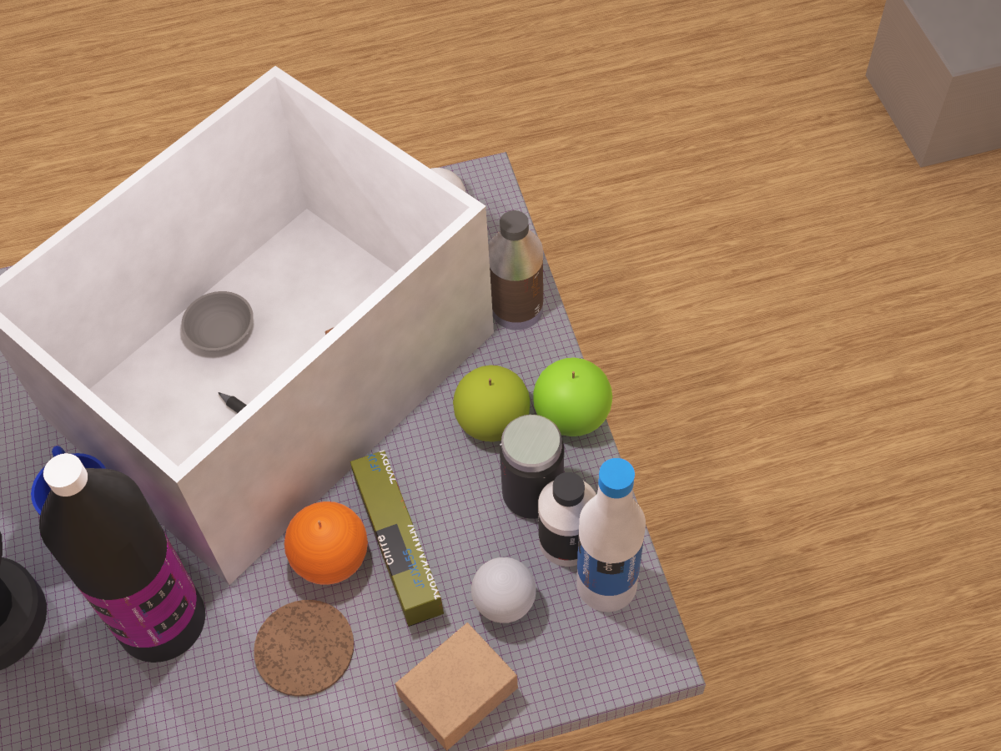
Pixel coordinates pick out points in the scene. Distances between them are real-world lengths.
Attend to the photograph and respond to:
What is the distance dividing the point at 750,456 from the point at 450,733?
1.05 meters

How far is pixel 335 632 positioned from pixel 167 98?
1617mm

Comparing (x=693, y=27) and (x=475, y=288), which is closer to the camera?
(x=475, y=288)

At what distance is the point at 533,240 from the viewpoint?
54.25 inches

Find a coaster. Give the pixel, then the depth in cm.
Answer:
(304, 647), 127.3 cm

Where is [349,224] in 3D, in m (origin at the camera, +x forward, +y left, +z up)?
(1.516, 0.175, 0.174)

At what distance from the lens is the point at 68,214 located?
96.15 inches

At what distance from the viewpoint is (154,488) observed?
123.1 cm

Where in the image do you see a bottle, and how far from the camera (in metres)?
(516, 273), 1.381 metres

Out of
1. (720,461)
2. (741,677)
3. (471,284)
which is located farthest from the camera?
(720,461)

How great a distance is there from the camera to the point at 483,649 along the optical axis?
48.50 inches

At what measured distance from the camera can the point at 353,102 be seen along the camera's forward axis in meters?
2.57

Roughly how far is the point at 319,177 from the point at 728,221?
109.5 cm

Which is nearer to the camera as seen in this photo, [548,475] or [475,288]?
[548,475]

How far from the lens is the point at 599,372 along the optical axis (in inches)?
53.50

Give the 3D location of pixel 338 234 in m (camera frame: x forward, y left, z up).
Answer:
(1.548, 0.191, 0.167)

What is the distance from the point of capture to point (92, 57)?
2662 mm

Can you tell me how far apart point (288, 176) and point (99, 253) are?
0.26 meters

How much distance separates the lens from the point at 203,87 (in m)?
2.61
